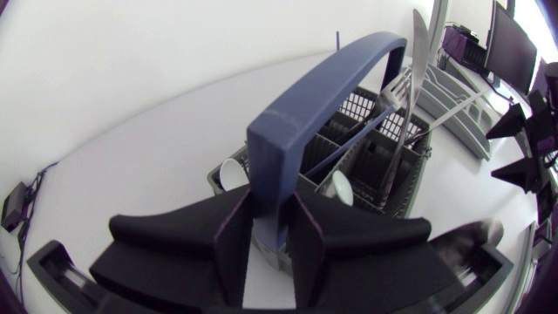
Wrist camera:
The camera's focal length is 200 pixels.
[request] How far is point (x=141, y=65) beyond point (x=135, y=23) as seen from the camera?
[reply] 2.8 inches
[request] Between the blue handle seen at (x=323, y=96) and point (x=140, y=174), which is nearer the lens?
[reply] the blue handle seen at (x=323, y=96)
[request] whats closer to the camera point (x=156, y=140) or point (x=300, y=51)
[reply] point (x=156, y=140)
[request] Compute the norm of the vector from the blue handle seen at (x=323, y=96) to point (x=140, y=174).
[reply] 13.9 inches
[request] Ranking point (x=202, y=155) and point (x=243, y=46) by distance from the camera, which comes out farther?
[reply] point (x=243, y=46)
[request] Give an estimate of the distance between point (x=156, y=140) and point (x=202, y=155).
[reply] 4.9 inches
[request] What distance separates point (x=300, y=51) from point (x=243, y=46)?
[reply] 8.0 inches
